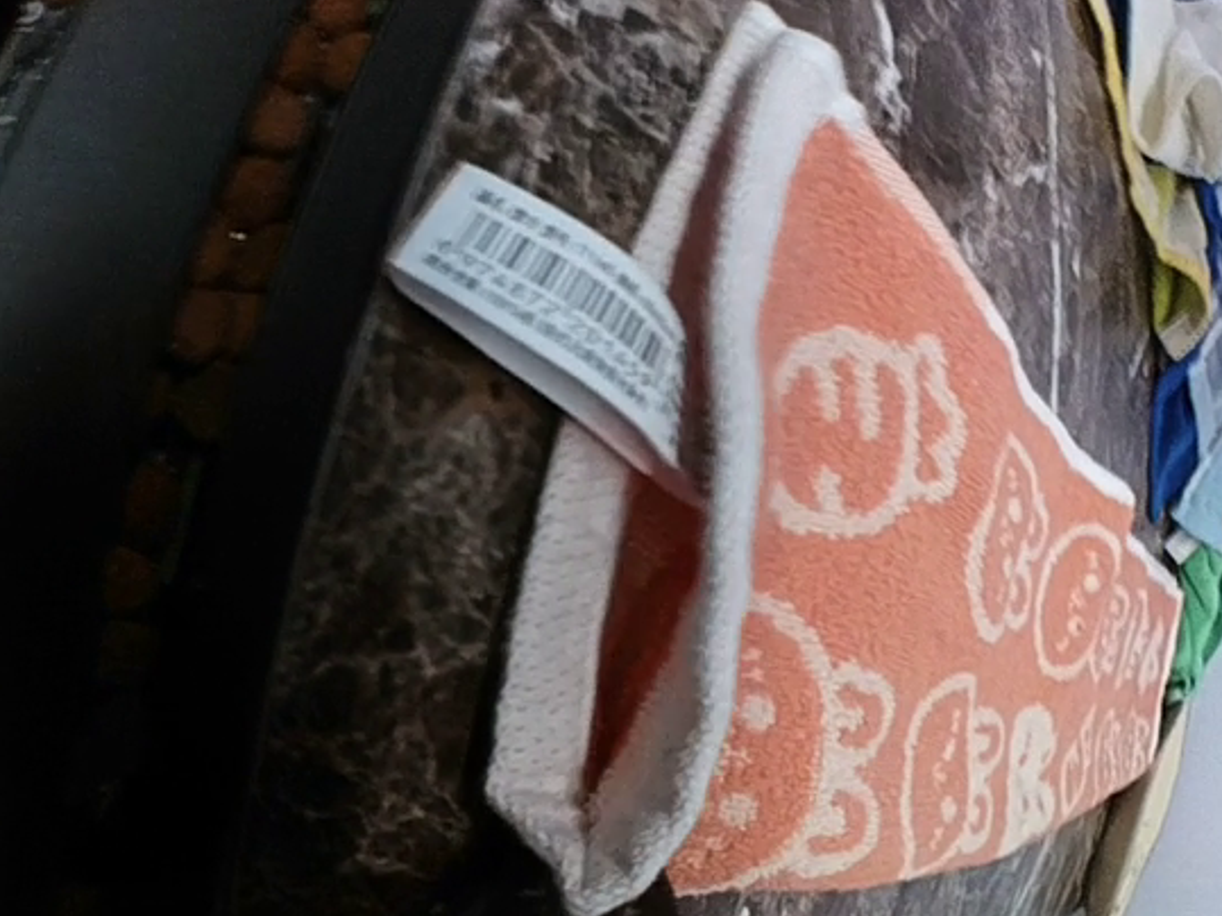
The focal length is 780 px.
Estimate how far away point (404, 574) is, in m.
0.082
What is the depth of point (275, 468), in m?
0.072
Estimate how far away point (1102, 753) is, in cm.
26.6
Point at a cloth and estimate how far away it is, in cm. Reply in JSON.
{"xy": [794, 681], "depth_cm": 11.2}
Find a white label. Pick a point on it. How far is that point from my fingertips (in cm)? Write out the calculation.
Where the fingertips would meet: at (578, 844), depth ≈ 9.4 cm
White label: at (502, 266), depth ≈ 8.3 cm
Ahead = object depth - fingertip depth = 8.3 - 9.4 = -1.1 cm
Right of the fingertips ≈ -0.8 cm
Down from the fingertips ≈ -7.2 cm
Total distance = √(ahead² + right² + down²) = √((-1.1)² + (-0.8)² + (-7.2)²) = 7.3 cm
